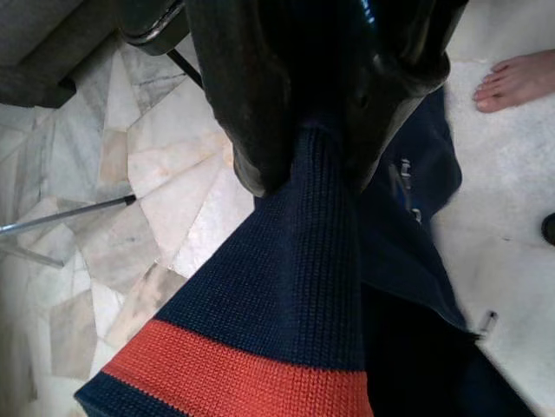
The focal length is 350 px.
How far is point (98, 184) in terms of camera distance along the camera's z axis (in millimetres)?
1088

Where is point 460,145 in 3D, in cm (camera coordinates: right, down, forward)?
(34.3, -13.1, 64.9)

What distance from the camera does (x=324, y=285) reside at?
6.2cm

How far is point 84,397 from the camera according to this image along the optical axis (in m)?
0.067

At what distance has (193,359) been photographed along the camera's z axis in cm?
6.8

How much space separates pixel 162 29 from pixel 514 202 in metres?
0.635

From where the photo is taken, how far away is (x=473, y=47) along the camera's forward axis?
2.144ft

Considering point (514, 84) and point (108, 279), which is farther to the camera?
point (108, 279)

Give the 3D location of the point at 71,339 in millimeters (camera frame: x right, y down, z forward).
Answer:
(-670, 402, 1117)

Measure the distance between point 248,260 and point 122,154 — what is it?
108.7 cm

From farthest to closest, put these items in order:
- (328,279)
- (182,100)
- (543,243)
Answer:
(182,100)
(543,243)
(328,279)

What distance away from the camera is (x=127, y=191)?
3.359 ft

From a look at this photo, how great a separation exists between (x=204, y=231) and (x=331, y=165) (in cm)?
84.8

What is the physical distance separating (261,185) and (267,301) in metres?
0.027

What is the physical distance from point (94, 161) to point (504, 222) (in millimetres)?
1121

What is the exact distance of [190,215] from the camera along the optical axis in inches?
35.84

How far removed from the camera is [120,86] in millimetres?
1058

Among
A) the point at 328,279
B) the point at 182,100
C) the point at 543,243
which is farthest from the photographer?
the point at 182,100

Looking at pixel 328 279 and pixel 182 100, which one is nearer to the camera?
pixel 328 279

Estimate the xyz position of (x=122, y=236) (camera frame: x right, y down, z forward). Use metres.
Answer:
(-0.461, 0.064, 1.025)

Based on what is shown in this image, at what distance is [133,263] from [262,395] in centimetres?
102.8

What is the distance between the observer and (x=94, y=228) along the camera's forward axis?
1090mm

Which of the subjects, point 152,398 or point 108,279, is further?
point 108,279
